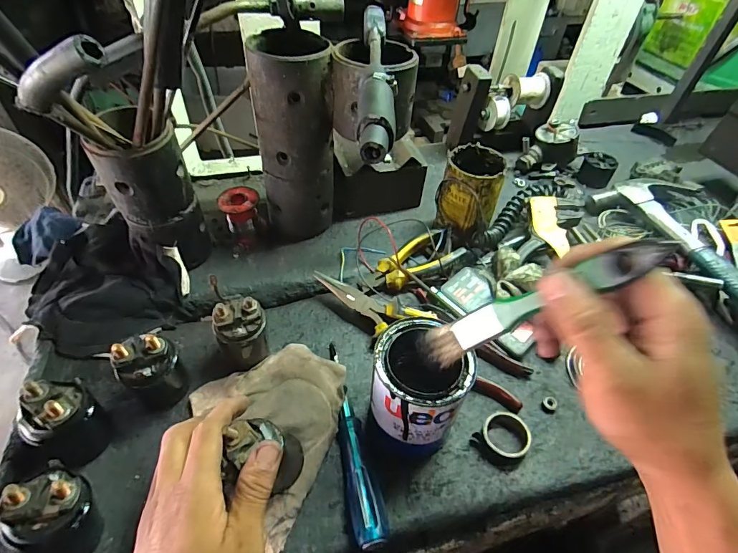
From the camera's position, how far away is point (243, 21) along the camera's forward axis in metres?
0.633

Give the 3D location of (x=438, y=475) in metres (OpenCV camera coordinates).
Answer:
(0.063, 0.181, 0.366)

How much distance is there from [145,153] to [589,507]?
0.547 metres

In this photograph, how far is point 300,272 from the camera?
517 mm

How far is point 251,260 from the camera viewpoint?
20.56 inches

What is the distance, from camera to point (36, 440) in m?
0.311

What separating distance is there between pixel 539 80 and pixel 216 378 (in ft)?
2.174

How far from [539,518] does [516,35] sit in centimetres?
117.1

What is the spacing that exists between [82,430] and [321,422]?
0.221 metres

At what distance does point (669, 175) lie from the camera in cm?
66.2

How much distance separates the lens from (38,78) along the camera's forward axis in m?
0.240

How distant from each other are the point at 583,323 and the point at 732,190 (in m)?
0.712

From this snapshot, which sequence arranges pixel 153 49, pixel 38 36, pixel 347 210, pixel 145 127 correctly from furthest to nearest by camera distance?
pixel 38 36 > pixel 347 210 > pixel 145 127 > pixel 153 49

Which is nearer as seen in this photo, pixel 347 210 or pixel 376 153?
pixel 376 153

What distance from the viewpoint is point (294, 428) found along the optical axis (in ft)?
1.203

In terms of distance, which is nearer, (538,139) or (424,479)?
(424,479)

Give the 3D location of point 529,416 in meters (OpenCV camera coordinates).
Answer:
(0.164, 0.143, 0.411)

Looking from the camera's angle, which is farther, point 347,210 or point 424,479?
point 347,210

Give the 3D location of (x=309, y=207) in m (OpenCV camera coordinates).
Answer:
(-0.077, -0.090, 0.523)

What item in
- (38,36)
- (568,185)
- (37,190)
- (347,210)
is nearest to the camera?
(347,210)

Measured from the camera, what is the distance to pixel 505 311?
26.3 cm

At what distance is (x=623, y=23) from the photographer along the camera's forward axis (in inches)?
32.55

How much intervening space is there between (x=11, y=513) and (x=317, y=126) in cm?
40.9
